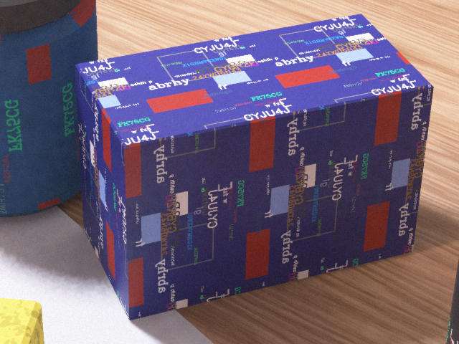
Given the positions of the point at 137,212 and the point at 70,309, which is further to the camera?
the point at 70,309

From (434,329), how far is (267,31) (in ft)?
0.444

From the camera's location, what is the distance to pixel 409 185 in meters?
0.528

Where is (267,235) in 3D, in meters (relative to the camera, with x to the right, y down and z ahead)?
(0.015, 0.025, 0.514)

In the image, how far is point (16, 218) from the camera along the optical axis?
564 millimetres

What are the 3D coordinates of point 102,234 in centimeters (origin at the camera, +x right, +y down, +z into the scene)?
(-5.0, 2.5, 52.5)

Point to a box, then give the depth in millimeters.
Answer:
(249, 160), 490 millimeters

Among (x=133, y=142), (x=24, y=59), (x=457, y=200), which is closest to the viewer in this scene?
(x=133, y=142)

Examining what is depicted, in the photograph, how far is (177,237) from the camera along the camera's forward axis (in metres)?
0.497

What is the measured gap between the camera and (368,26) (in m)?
0.540

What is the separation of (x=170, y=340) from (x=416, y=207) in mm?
114

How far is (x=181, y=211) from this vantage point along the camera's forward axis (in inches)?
19.33

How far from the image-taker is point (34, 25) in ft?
1.690

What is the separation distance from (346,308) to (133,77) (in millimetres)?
123

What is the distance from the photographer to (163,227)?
49.2 cm

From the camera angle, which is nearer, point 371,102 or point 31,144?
point 371,102

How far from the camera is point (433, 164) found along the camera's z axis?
1.984ft

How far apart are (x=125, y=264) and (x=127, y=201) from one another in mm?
31
